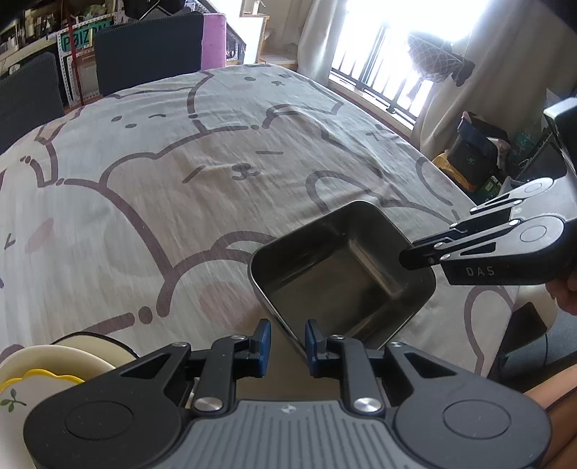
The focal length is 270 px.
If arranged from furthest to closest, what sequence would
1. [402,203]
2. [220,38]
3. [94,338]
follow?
[220,38] → [402,203] → [94,338]

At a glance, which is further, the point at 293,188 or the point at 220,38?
the point at 220,38

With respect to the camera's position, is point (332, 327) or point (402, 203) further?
point (402, 203)

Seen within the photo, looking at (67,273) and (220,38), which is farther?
(220,38)

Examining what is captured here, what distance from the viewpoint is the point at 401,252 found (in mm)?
219

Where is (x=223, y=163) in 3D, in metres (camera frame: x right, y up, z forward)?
(-0.076, 0.120, 0.301)

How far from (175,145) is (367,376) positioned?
1.132ft

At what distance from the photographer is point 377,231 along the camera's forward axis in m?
0.237

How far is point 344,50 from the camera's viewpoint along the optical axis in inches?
82.94

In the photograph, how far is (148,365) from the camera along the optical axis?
0.254 feet

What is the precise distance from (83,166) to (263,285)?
289 millimetres

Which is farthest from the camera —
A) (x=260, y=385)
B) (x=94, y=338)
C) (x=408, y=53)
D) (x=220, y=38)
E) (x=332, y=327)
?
(x=220, y=38)

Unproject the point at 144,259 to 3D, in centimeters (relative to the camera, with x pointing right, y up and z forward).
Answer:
(-12.9, 0.4, 21.9)

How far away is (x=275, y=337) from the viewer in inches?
8.25

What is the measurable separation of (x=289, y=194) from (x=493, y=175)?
5.617 ft

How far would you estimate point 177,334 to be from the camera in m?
0.193

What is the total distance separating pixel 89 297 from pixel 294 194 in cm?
23.5

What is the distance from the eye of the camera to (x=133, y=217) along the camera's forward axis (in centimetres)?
23.9

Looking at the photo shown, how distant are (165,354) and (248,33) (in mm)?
2469

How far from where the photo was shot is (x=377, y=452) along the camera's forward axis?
0.139 ft

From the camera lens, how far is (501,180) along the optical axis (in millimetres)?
1238

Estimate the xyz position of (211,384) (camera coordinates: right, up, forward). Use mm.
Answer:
(-21, -33, 67)

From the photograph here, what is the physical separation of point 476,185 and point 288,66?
202.3cm
